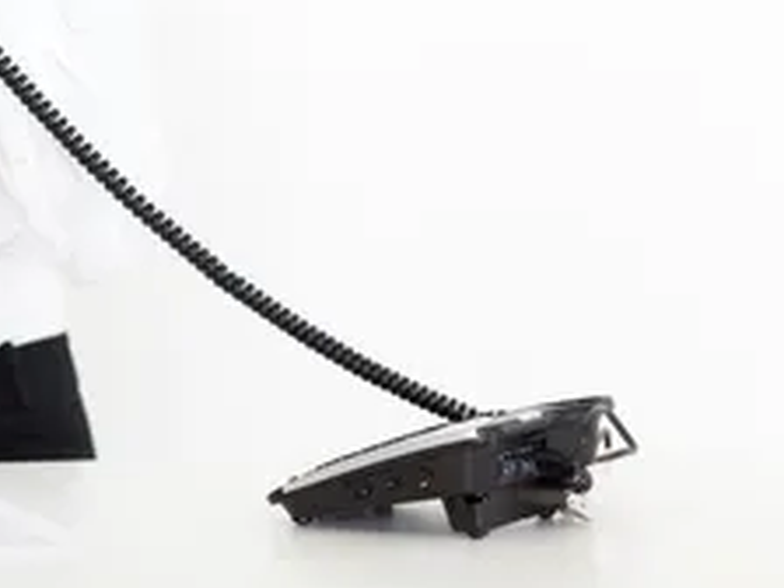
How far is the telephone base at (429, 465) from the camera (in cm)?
240.5
